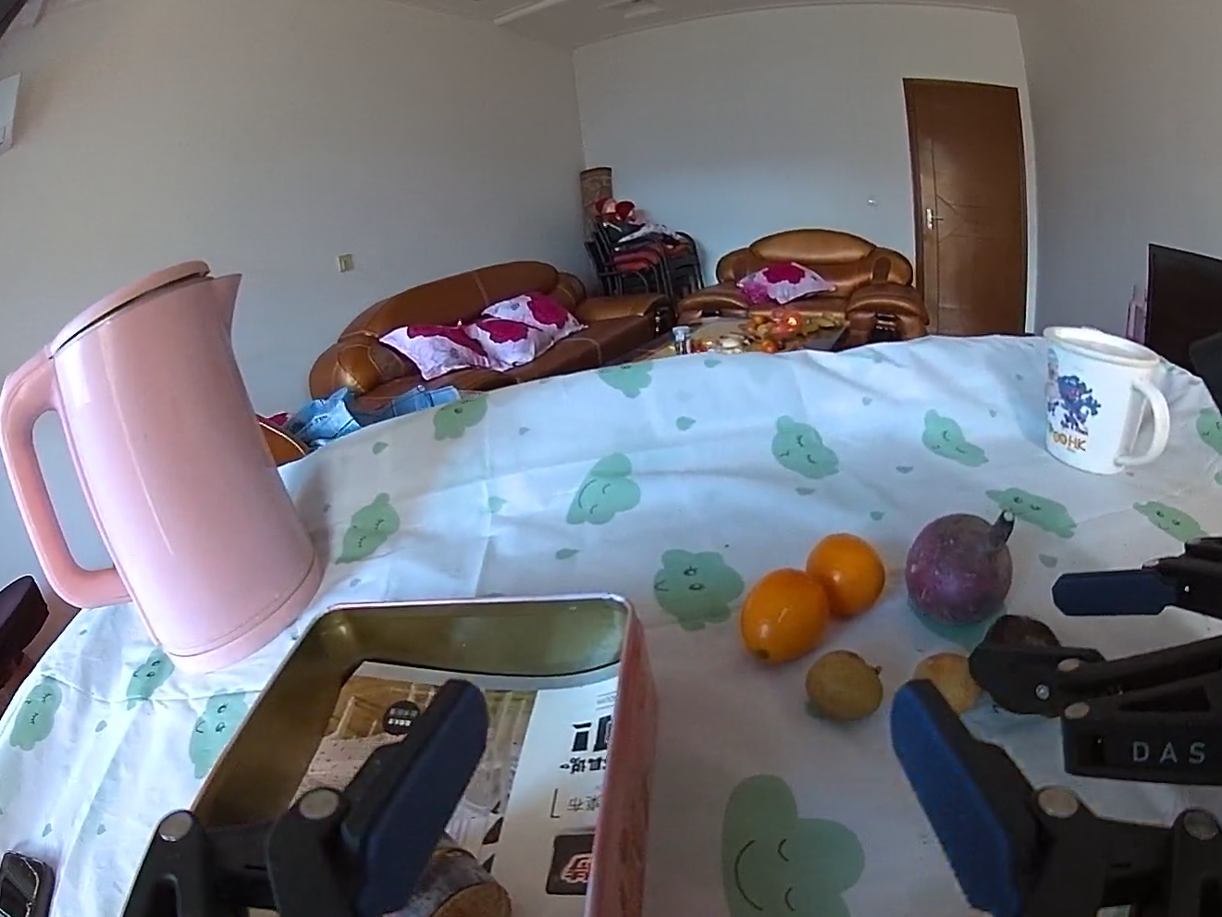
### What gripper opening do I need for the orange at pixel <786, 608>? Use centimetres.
3.5

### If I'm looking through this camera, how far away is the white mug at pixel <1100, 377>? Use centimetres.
31.1

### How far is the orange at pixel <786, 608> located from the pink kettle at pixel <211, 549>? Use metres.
0.315

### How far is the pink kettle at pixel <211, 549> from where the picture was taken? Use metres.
0.241

